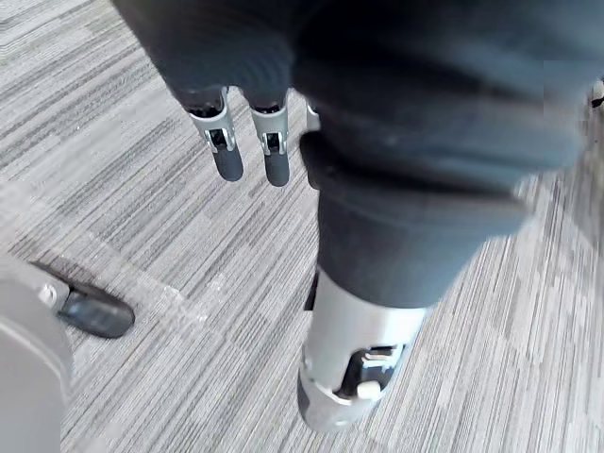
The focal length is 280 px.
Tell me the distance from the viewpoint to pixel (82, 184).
Somewhere near 53.4 centimeters.
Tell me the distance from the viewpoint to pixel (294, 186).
Somewhere near 70.1 centimeters.
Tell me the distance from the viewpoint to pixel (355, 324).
Somewhere near 6.5 centimeters.
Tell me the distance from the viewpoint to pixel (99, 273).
Somewhere near 50.8 centimeters.
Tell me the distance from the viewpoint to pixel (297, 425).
Somewhere near 58.1 centimeters.
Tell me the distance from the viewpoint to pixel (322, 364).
Somewhere near 7.7 centimeters.
